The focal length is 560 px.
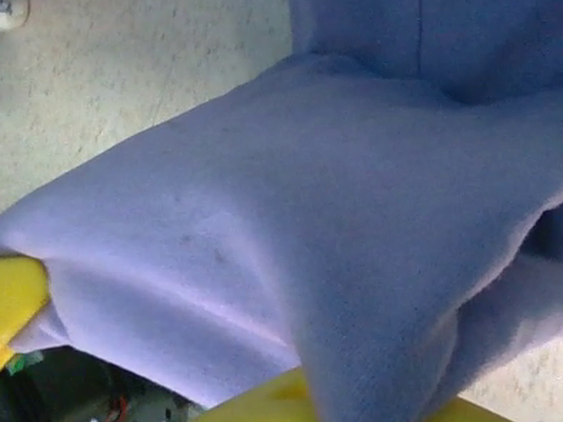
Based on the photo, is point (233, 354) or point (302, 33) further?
point (302, 33)

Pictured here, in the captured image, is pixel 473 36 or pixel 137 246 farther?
pixel 473 36

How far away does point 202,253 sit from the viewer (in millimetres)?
138

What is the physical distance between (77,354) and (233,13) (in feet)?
0.99

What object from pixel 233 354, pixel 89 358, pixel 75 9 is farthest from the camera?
pixel 89 358

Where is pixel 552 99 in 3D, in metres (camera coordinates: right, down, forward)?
(0.095, -0.039, 0.187)

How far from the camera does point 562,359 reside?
0.24 meters

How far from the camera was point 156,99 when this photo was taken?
380 mm

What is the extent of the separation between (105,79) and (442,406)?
38.9cm

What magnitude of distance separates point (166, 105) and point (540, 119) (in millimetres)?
260

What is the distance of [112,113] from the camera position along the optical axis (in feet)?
1.37

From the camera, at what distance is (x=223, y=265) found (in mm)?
133

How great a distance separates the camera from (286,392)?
8.2cm

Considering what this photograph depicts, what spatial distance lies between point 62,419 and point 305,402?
423 millimetres

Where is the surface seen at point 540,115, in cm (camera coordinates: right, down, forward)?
(8.6, -3.2, 17.6)

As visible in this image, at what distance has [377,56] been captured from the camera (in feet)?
0.81

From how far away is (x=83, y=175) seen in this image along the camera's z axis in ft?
0.59

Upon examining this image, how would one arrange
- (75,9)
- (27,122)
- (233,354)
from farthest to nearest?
(27,122)
(75,9)
(233,354)

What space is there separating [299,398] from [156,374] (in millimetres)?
95

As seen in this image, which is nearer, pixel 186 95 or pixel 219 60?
pixel 219 60

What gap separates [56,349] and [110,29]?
25.7cm

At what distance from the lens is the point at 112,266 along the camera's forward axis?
16.6 cm

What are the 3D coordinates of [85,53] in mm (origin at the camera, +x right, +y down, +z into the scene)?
(-144, -116, 422)
